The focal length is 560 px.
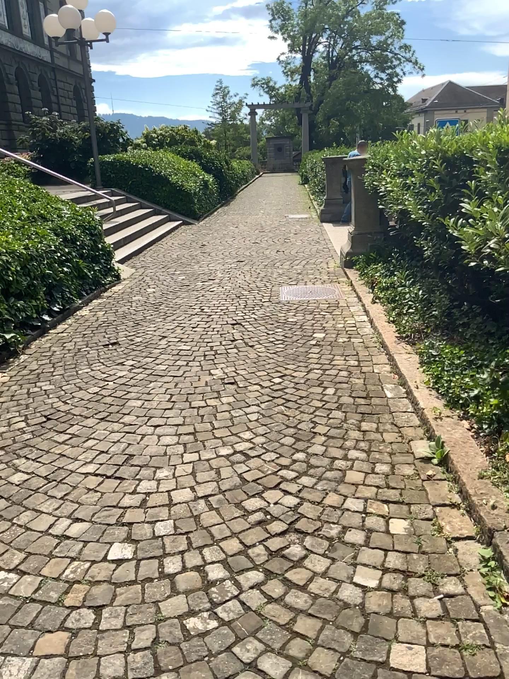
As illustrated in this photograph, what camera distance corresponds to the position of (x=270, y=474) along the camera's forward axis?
105 inches

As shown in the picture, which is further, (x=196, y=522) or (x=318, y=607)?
(x=196, y=522)

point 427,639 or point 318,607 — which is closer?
point 427,639

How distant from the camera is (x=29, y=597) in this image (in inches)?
76.7

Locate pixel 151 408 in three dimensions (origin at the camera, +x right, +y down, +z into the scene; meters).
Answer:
(-0.62, 0.47, 3.44)

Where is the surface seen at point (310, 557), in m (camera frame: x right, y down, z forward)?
(0.21, 0.83, 2.09)

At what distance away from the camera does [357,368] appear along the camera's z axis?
3916mm

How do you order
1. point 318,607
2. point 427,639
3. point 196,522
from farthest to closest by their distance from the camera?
point 196,522
point 318,607
point 427,639

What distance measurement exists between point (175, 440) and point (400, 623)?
157cm

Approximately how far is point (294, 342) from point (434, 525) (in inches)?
94.9

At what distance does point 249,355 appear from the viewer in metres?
4.27

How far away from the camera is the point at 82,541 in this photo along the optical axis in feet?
7.30

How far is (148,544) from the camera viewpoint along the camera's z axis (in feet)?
7.20

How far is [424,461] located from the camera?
2693mm

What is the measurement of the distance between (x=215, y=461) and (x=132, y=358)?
1.84 m

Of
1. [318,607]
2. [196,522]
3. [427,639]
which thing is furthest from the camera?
[196,522]

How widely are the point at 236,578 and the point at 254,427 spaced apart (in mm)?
1209

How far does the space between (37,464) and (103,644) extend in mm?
1299

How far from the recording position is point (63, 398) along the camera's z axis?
3.70 metres

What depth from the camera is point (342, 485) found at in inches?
100

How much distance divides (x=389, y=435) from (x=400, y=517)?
730 millimetres

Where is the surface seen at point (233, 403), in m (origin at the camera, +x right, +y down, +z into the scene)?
(-0.12, 0.44, 3.47)

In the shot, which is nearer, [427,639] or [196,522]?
[427,639]
